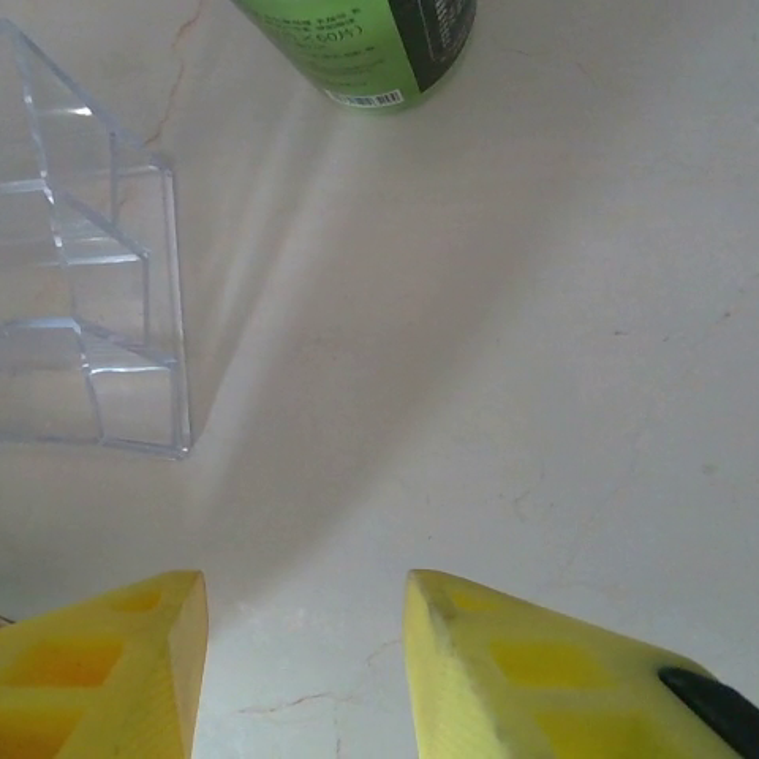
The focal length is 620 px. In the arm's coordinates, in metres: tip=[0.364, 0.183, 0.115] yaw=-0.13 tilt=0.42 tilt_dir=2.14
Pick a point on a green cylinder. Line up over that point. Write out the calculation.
Green cylinder: at (372, 48)
Where the gripper would land: (395, 445)
Error right in the image ≈ 0.001 m
Error up in the image ≈ 0.094 m
Image right, in the arm's axes = (cos(yaw), sin(yaw)) = (cos(-0.13), sin(-0.13)) = (0.992, -0.130)
Image up, in the arm's axes = (-sin(yaw), cos(yaw)) = (0.130, 0.992)
Move = error right * image right + error up * image up = 0.001 * (0.992, -0.130) + 0.094 * (0.130, 0.992) = (0.013, 0.093) m
New position = tip + move = (0.364, 0.183) + (0.013, 0.093) = (0.377, 0.276) m
Distance to move = sqrt(0.013^2 + 0.093^2) = 0.094 m
Already lined up (within 0.02 m)? 0.094 >= 0.02, so no
